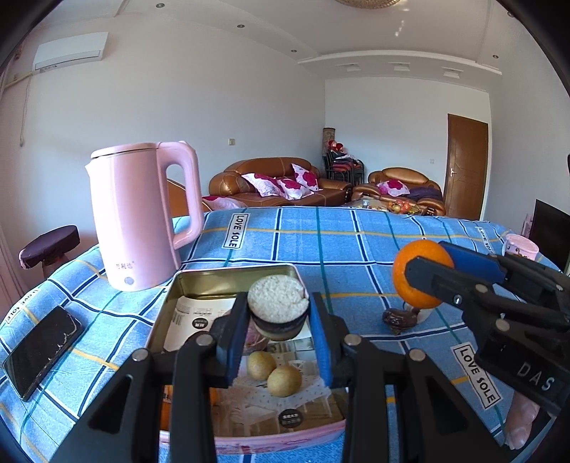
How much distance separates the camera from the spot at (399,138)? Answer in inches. 130.4 inches
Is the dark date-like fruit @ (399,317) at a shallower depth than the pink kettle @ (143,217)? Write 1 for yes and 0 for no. 1
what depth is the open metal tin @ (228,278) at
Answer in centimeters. 26.5 centimeters
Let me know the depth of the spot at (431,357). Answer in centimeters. 16.4 centimeters
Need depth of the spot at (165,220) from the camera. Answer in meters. 0.301 meters
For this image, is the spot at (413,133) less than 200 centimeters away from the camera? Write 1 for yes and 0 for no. 0
